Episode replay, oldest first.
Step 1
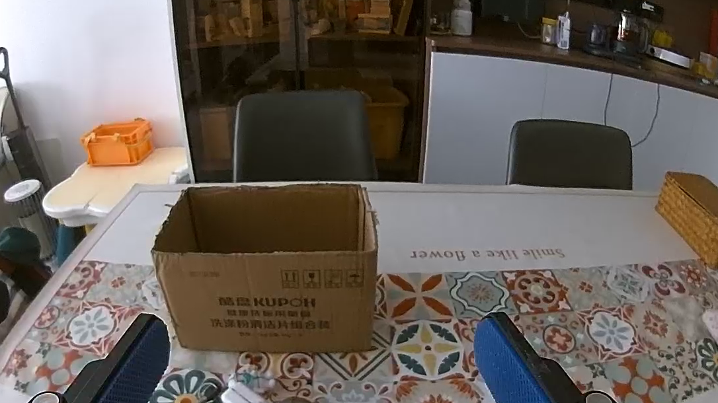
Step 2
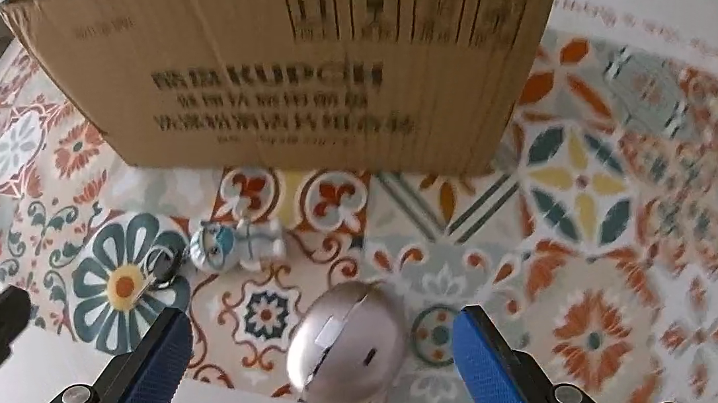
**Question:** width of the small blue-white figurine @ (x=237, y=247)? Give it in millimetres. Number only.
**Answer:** 23

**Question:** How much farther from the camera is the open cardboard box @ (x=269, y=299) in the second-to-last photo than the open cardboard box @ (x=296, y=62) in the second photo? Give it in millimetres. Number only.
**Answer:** 260

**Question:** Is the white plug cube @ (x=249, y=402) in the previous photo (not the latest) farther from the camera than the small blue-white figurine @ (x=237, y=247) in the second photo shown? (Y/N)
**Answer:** Y

